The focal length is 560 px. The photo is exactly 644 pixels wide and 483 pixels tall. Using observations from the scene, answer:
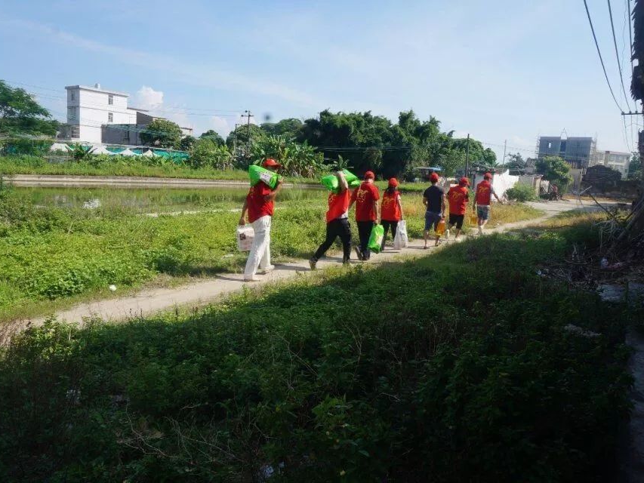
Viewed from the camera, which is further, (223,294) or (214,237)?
(214,237)

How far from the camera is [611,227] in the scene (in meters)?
10.8

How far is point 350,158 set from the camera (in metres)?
53.8

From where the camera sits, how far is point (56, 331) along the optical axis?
5375 mm

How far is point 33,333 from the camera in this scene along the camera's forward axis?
5152 millimetres

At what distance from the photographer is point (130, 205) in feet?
52.5

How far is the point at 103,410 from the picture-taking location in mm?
3885

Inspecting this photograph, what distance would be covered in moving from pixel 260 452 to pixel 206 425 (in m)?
0.69

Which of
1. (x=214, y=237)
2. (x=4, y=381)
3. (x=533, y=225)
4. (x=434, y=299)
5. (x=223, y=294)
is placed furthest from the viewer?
(x=533, y=225)

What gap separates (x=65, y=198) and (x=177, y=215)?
7.13 metres

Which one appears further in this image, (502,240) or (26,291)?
(502,240)

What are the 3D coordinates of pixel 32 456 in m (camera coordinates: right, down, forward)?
(-1.76, 1.31, 3.38)

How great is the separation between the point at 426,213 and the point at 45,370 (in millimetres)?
10791

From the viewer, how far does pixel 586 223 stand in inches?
704

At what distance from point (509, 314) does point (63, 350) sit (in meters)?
4.05

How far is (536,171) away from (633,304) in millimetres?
59425

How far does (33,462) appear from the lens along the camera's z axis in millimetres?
3330

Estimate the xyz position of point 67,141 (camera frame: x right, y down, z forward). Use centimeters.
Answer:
(-2753, -1083, 6018)

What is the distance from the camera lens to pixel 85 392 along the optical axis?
164 inches

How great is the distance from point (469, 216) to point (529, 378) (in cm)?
1768

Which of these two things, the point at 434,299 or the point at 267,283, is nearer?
the point at 434,299

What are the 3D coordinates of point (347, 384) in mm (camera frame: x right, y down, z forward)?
(179, 997, 3888)

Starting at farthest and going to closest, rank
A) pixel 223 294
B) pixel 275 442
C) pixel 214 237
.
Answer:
pixel 214 237
pixel 223 294
pixel 275 442
